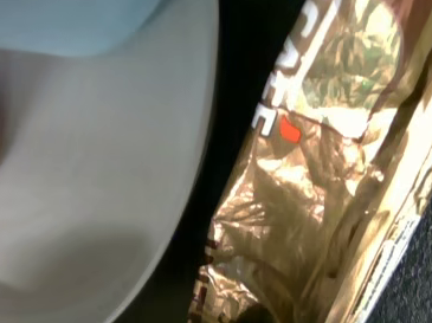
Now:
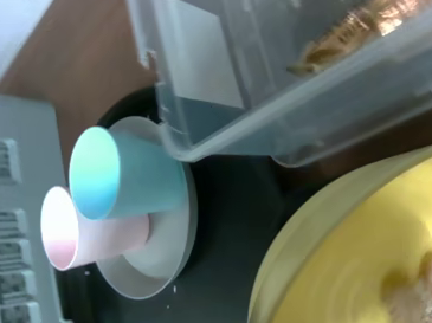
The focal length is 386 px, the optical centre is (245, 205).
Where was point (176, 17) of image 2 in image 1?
out of view
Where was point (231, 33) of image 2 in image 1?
out of view
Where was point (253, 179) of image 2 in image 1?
out of view
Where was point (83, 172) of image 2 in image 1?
out of view
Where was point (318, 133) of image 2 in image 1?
out of view
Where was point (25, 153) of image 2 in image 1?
out of view
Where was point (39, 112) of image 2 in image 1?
out of view
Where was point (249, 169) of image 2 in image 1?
out of view
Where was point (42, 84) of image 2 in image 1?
out of view
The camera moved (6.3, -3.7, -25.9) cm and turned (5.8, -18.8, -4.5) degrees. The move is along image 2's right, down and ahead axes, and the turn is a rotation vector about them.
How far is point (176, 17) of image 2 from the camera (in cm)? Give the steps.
Same point in image 1: out of view, so can't triangulate
Estimated depth ~ 26.5 cm
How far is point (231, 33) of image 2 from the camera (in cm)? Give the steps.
Same point in image 1: out of view, so can't triangulate
Estimated depth ~ 31.5 cm
